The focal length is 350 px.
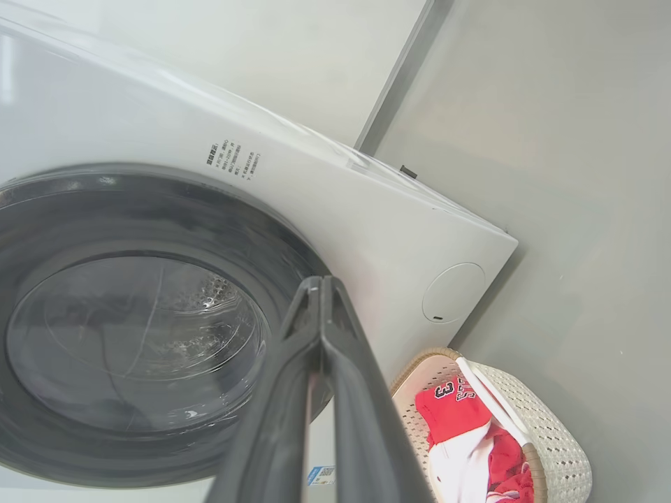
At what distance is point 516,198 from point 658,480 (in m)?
0.42

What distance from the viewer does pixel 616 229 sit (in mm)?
432

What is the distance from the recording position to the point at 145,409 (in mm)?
490

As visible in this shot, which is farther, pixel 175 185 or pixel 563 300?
pixel 563 300

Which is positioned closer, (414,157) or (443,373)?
(443,373)

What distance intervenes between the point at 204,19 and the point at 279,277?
0.69 meters

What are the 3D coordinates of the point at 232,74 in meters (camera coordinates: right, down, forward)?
(-0.242, -0.414, 0.836)

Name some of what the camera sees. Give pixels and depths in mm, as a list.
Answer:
- laundry basket (553, 432): 365 mm

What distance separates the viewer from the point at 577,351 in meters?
0.43

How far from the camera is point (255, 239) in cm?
37.4

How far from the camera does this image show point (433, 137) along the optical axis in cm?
85.6

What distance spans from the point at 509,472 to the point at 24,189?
57.2cm

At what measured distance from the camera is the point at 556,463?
32.1cm

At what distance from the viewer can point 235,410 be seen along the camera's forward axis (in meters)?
0.49

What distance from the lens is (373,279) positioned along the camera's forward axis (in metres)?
0.47

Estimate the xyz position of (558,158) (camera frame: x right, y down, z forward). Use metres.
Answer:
(0.344, -0.143, 0.537)

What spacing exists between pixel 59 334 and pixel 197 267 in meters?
0.18
